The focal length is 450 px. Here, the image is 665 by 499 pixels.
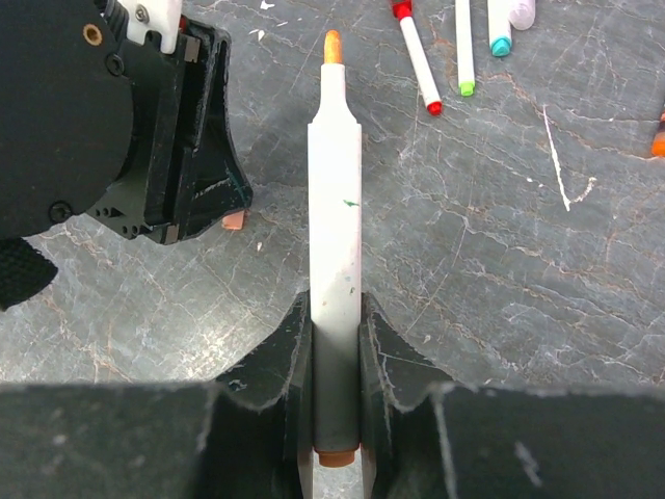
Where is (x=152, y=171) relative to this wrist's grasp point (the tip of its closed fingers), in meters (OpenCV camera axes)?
(-0.076, -0.049, 0.036)

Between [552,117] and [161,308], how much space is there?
0.893 ft

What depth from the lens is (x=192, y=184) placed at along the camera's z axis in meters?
0.209

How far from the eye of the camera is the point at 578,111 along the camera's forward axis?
10.44 inches

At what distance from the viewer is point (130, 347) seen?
0.292 m

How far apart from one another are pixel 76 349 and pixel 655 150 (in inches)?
14.85

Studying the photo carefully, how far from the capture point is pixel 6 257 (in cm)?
14.2

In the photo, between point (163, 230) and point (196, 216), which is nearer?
point (163, 230)

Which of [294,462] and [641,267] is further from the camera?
[641,267]

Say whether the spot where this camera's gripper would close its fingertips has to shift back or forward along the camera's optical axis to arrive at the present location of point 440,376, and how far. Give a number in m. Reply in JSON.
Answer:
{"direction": "back", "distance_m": 0.069}

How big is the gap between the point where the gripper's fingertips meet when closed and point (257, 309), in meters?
0.141

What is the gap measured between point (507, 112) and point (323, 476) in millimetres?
241

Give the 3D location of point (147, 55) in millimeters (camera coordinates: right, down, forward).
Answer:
(-69, -73, 169)

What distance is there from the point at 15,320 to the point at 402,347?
0.323 metres

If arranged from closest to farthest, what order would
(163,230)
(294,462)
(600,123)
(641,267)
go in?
(294,462), (163,230), (641,267), (600,123)

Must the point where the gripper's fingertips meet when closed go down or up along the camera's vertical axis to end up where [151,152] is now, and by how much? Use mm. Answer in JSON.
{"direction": "up", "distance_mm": 56}

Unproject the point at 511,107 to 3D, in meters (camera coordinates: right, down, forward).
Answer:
(0.111, -0.088, 0.274)

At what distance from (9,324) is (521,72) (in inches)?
15.05

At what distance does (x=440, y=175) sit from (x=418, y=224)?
0.034m

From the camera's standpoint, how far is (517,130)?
271 mm

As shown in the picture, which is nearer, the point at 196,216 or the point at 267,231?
the point at 196,216

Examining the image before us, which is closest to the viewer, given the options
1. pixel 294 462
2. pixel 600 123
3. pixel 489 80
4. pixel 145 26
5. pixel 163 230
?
pixel 294 462

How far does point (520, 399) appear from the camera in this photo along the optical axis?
0.110ft

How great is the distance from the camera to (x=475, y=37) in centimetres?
28.9

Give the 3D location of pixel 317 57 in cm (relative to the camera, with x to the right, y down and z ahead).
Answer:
(-1.0, -13.3, 31.2)

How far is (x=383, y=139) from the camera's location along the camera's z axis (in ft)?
0.943

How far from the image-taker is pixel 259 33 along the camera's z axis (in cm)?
32.7
